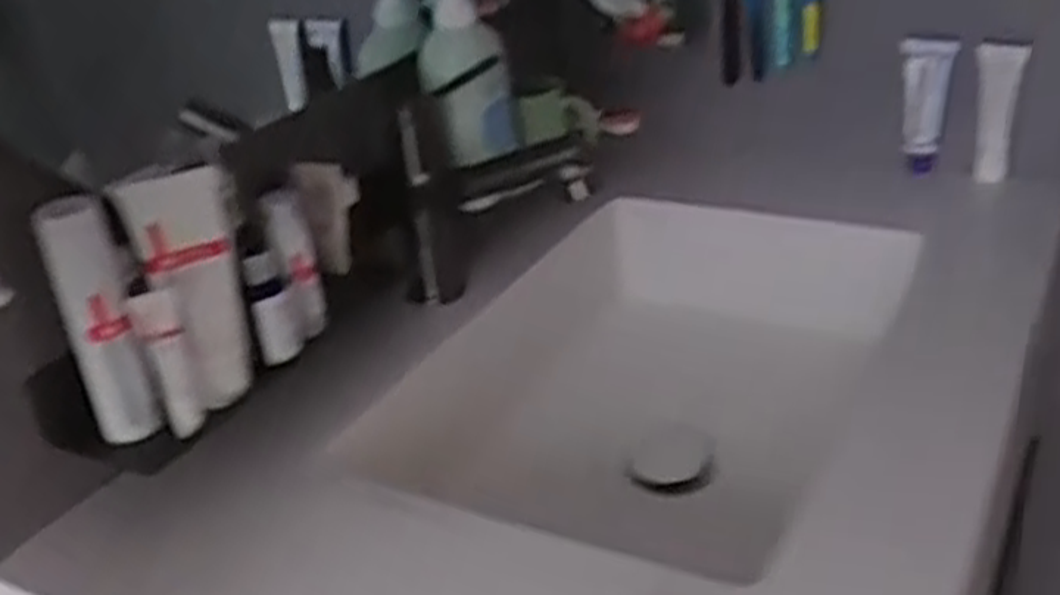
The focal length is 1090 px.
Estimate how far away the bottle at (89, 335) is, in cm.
67.2
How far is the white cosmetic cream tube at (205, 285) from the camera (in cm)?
69.9
